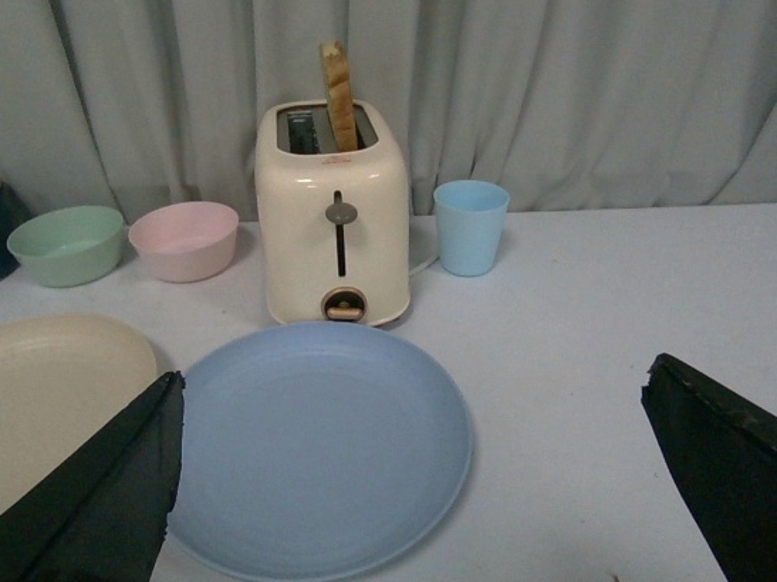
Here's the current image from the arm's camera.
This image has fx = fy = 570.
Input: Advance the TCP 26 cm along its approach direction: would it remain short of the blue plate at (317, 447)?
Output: No.
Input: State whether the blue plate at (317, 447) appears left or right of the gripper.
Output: From what I can see, left.
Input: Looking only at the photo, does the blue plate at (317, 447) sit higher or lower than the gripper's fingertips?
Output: In the photo, the blue plate at (317, 447) appears lower than the gripper's fingertips.
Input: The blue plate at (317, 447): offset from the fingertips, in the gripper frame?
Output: It's 2.9 cm to the left, 25.9 cm down and 20.5 cm forward in the gripper's frame.
